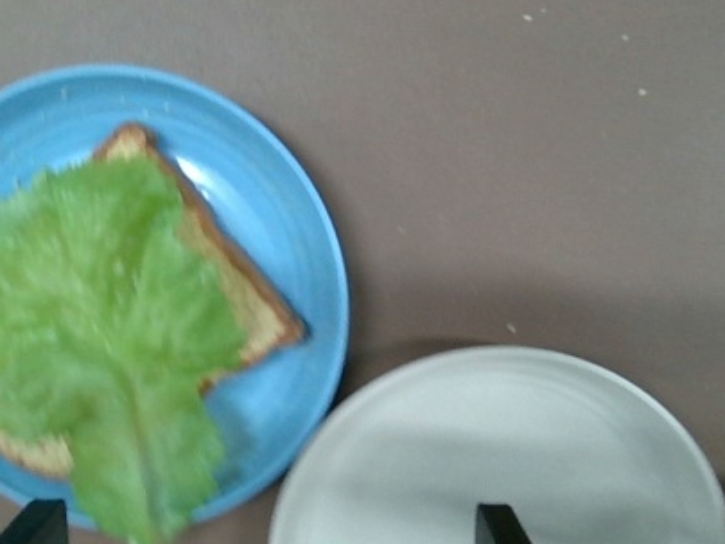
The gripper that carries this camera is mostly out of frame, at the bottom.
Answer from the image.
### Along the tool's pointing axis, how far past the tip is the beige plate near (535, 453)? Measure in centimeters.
Still 14.3 centimeters.

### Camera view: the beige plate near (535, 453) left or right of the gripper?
I'm going with right.

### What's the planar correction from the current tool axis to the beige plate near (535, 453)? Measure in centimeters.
Go 10.8 centimeters right and 4.1 centimeters down.

